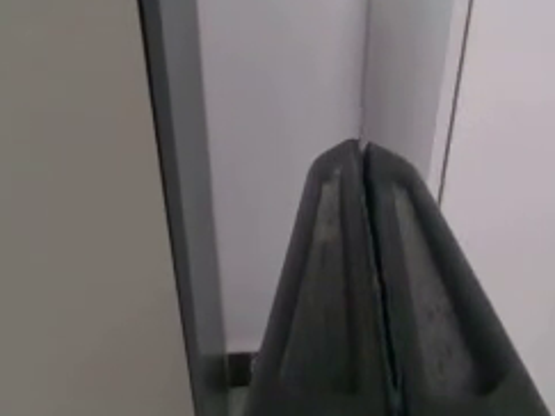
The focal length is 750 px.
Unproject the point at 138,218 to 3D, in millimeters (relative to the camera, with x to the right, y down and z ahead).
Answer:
(-102, 7, 548)

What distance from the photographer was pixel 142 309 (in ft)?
1.99

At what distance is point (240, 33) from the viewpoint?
0.76 meters

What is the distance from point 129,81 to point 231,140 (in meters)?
0.36

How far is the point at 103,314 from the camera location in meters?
0.60

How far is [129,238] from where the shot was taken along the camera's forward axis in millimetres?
559

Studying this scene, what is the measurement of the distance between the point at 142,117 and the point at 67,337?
22.0 centimetres

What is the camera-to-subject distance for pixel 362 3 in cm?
72.9

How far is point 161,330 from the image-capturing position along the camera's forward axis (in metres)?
0.62

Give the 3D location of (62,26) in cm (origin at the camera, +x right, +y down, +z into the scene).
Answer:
(-13.0, -11.0, 45.0)

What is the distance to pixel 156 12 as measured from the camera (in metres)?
0.46

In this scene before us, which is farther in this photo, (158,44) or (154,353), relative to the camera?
(154,353)

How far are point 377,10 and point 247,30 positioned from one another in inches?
5.72

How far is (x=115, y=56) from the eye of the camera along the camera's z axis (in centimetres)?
46.5

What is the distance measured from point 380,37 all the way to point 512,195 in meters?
0.19

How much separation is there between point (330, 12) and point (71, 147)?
0.34m

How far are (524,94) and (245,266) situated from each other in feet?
1.68

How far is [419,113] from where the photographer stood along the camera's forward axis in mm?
575

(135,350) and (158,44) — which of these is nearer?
(158,44)

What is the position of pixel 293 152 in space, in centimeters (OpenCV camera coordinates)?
(1.8, -6.4, 85.2)
